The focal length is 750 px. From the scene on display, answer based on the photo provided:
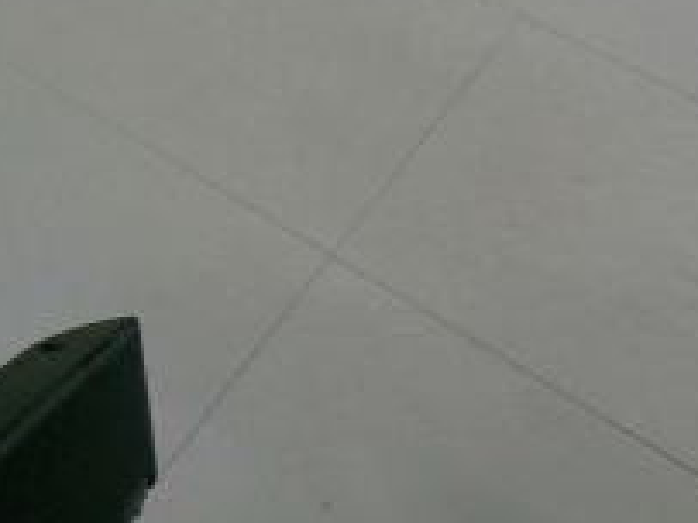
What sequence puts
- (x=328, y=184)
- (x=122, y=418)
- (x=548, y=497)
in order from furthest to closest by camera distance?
1. (x=328, y=184)
2. (x=548, y=497)
3. (x=122, y=418)

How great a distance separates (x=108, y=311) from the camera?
18.7 cm

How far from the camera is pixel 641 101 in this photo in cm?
20.0

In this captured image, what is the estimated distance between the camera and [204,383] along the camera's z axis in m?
0.177

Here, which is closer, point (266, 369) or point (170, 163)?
point (266, 369)

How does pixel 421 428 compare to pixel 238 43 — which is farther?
pixel 238 43

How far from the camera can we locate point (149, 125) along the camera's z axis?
0.211 metres

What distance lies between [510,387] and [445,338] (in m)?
0.019

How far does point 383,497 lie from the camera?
0.160 metres

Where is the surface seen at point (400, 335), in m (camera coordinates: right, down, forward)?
(0.013, 0.018, 0.177)

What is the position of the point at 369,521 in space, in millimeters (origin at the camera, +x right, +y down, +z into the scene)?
(5, 56, 158)

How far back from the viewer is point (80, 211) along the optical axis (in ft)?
0.660

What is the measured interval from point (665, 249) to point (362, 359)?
80 millimetres

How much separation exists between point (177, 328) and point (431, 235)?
0.216ft

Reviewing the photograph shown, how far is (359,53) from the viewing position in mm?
216

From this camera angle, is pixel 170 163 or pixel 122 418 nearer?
pixel 122 418

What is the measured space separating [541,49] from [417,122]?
0.043m

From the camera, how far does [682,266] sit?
17.7 centimetres

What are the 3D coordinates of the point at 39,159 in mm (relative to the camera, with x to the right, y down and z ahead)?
(-81, -26, 210)

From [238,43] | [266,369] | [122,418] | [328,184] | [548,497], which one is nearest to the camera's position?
[122,418]

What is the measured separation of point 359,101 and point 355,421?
0.089 metres

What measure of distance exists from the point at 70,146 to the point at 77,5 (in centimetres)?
5.0

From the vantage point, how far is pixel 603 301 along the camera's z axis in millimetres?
175
